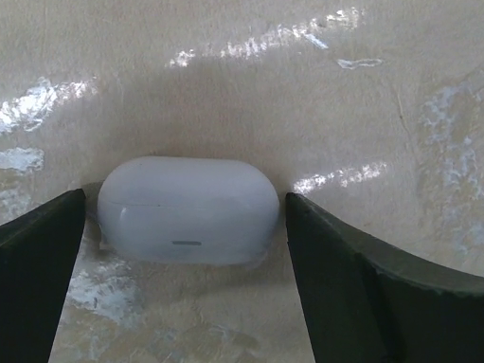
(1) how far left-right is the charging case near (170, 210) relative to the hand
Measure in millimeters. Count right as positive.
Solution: -4
